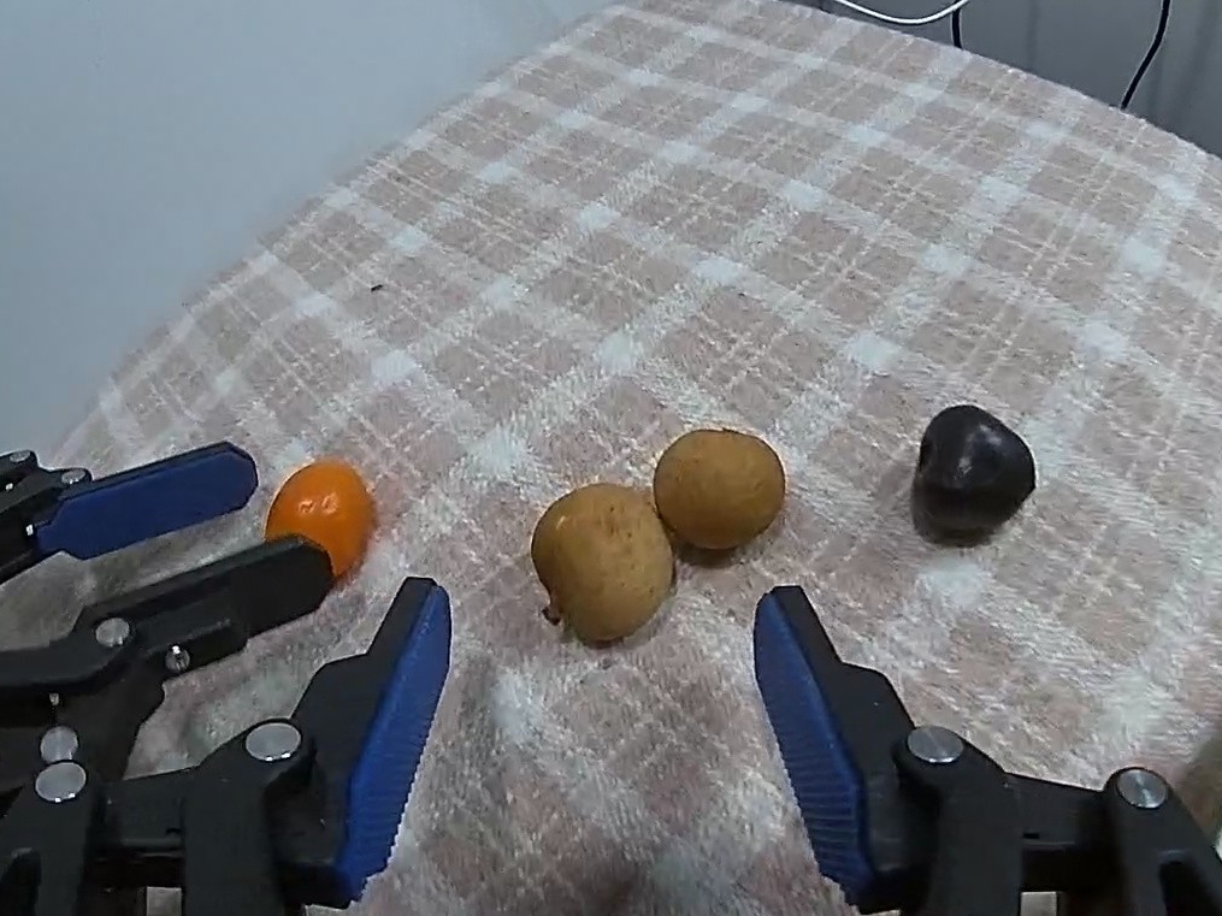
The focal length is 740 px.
Which direction, right or left from the camera's perspective, does the dark fruit seen at <973, 464> travel if someone pushes it directly toward the small brown fruit seen at <719, 480>?
Answer:
Left.
Suppose the small brown fruit seen at <719, 480> is moved to where the dark fruit seen at <973, 464> now sits. Which way does it go in the image, right or left?
Answer:
Right.
